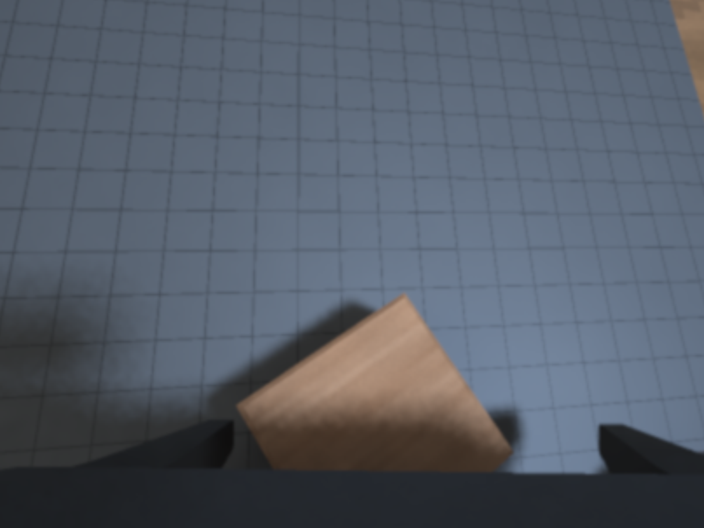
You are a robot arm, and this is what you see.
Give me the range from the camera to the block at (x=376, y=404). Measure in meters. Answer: about 0.146m
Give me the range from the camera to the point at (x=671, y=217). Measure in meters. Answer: about 0.211m
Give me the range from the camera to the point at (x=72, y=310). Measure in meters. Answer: about 0.180m
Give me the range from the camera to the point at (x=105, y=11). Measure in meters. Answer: about 0.209m
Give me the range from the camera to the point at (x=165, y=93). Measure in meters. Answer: about 0.203m
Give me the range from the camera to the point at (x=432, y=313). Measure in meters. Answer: about 0.190m
